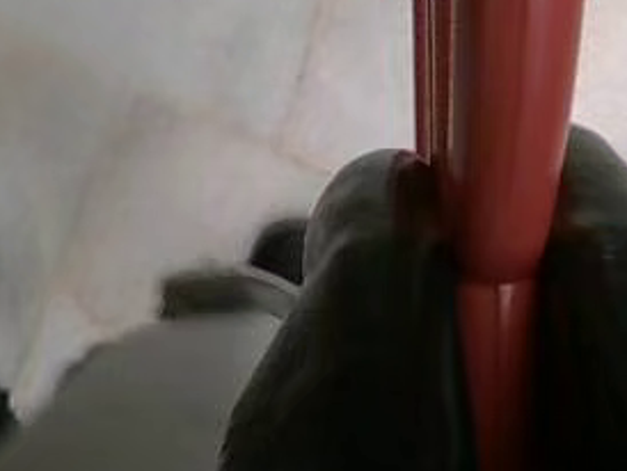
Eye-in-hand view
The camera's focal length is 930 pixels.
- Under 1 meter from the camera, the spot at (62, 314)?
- Yes
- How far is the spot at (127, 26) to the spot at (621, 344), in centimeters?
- 59.3 centimeters
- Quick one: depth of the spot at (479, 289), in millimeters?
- 70 millimeters
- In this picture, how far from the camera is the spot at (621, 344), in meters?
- 0.061 meters
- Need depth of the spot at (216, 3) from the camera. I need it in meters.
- 0.613 meters
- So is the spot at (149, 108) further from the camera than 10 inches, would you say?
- Yes
